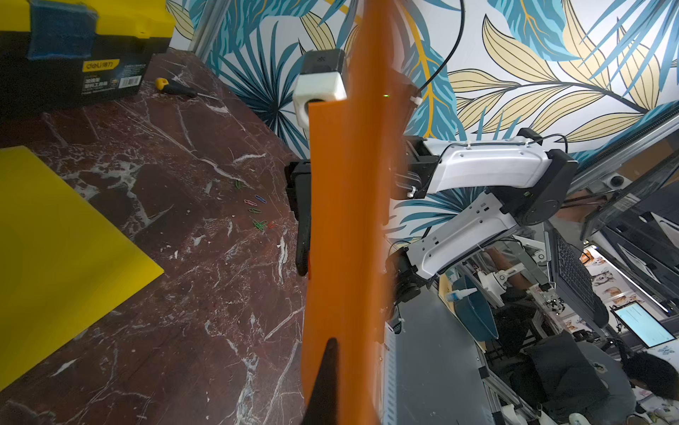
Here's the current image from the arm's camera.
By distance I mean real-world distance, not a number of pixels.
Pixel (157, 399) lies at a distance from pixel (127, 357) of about 5.0 centimeters.
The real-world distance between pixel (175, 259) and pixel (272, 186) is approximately 28.8 centimeters.
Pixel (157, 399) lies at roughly 24.0 centimeters from the camera.
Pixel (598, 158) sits 64.1 centimeters from the camera.
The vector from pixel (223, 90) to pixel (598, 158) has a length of 105.1 centimeters.
